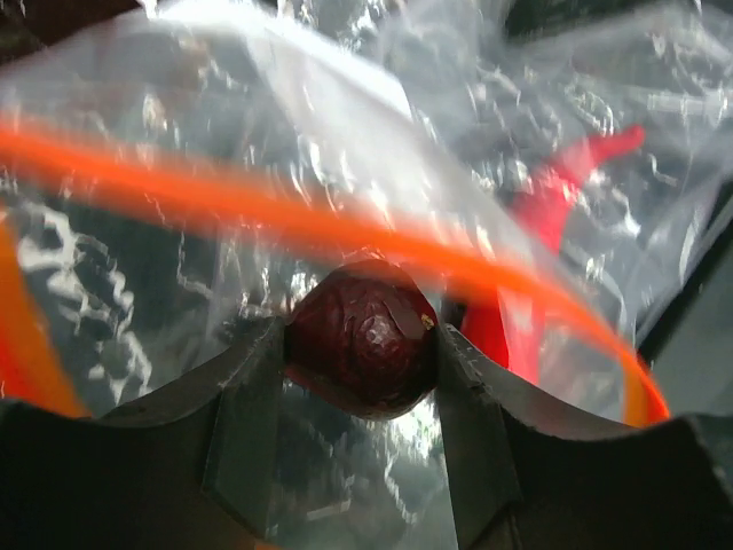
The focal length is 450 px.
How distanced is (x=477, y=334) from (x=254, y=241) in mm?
93

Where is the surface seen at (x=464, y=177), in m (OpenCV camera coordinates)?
(0.042, -0.045, 0.195)

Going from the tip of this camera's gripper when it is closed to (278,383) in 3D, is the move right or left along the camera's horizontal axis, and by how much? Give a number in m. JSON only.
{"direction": "left", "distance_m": 0.023}

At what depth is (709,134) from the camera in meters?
0.235

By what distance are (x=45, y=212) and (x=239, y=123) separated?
0.078 meters

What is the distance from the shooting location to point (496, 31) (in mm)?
213

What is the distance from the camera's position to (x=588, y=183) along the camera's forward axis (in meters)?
0.212

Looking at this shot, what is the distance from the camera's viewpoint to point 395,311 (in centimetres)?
13.2

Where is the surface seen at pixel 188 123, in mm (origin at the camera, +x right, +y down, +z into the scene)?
(-71, -61, 174)

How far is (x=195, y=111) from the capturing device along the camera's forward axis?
175 mm

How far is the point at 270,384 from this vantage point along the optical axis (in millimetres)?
113

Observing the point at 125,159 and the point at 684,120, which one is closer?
the point at 125,159

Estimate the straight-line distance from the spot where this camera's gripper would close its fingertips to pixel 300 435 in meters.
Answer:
0.050

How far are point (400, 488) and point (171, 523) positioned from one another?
0.415 ft

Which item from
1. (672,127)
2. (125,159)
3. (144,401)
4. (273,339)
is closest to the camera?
(144,401)

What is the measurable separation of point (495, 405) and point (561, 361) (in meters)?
0.132

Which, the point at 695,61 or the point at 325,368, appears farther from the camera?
the point at 695,61

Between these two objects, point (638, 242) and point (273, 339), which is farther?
point (638, 242)

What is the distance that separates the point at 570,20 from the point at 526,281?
0.303 ft

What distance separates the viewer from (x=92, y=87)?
0.168m

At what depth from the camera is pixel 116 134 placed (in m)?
0.167

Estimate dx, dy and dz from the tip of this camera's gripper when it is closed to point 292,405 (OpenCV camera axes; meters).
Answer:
(-0.027, 0.028, 0.019)

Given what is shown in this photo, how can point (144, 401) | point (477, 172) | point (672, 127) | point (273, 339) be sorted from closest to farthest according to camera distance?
point (144, 401), point (273, 339), point (477, 172), point (672, 127)

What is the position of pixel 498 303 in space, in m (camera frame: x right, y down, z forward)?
(0.049, 0.009, 0.166)

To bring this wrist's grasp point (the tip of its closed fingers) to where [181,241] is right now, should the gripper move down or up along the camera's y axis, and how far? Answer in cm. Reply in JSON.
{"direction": "up", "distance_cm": 3.4}

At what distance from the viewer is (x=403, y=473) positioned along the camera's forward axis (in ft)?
0.573

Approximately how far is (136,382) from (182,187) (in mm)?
74
